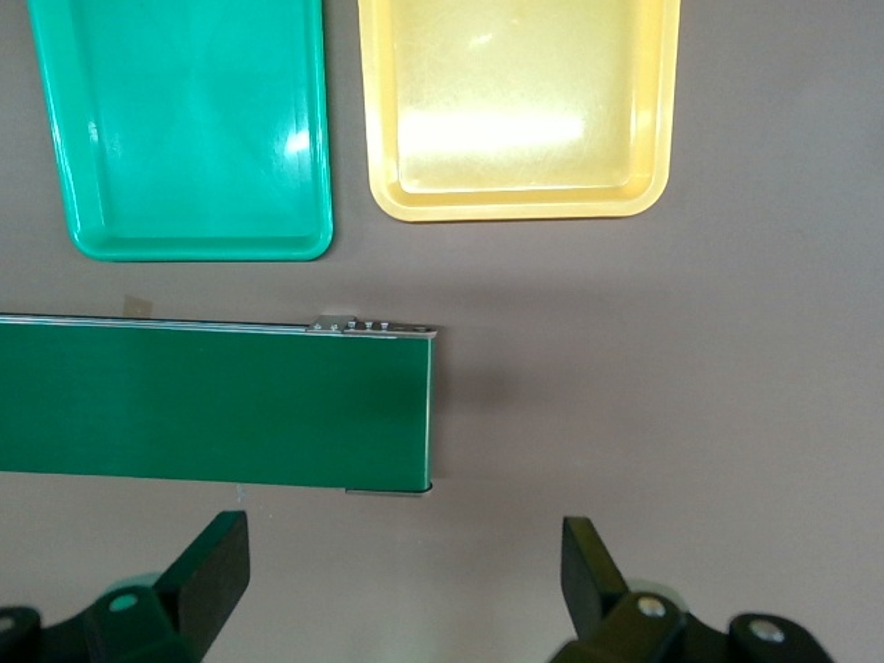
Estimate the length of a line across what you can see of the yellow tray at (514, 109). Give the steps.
Physical span: about 26.4 cm
Edge pixels: (366, 110), (671, 110)
Span in pixels = 671 - 366 = 305 px
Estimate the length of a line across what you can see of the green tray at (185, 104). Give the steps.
Physical span: about 25.2 cm
Edge pixels: (51, 130), (326, 130)
Span in pixels = 326 - 51 = 275 px
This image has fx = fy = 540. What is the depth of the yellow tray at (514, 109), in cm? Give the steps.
Depth = focal length * physical span / span in pixels = 540 * 26.4 / 305 = 46.7 cm
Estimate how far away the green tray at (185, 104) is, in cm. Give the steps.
Depth = focal length * physical span / span in pixels = 540 * 25.2 / 275 = 49.5 cm
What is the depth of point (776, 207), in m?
0.50
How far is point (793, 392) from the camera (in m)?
0.54
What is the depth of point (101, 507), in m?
0.60
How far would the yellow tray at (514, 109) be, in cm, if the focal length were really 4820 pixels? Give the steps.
Depth = focal length * physical span / span in pixels = 4820 * 26.4 / 305 = 417.2 cm
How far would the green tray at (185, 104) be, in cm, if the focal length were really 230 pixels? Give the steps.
Depth = focal length * physical span / span in pixels = 230 * 25.2 / 275 = 21.1 cm
